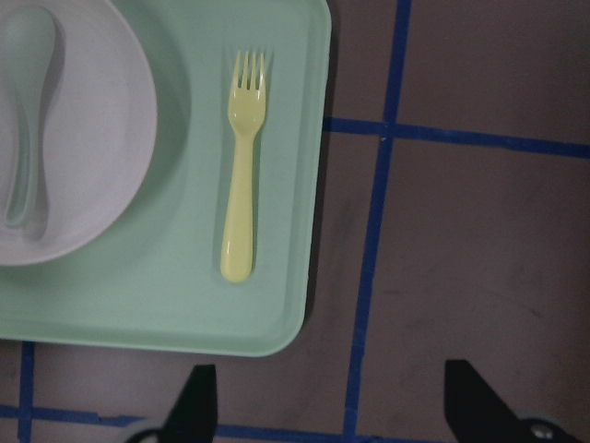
TCP to the tray near [146, 286] along tool axis = 15.0 centimeters
pre-approach end effector alignment for the fork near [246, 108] = 4.8 centimeters to the left; 12.2 centimeters up
end effector tip to the spoon distance = 28.8 centimeters
the tray near [146, 286] lateral displacement relative to the gripper = 12.3 centimeters to the left
the plate near [99, 134] L/R of the gripper = left
gripper advance needed to reach the fork = 15.0 centimeters
wrist image vertical delta from the gripper axis to the plate near [99, 134] = 10.5 centimeters up
the plate near [99, 134] approach depth from the fingertips = 14.8 centimeters
